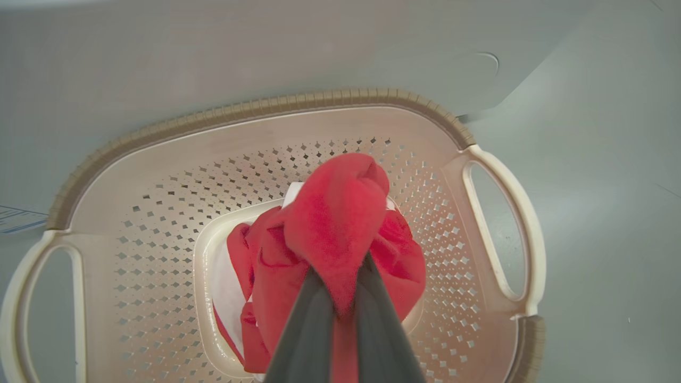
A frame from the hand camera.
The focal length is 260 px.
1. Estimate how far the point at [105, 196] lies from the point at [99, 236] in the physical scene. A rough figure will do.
~3 cm
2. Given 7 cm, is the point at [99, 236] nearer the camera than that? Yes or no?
No
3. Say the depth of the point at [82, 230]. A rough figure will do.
~16 cm
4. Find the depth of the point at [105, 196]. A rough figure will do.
~17 cm
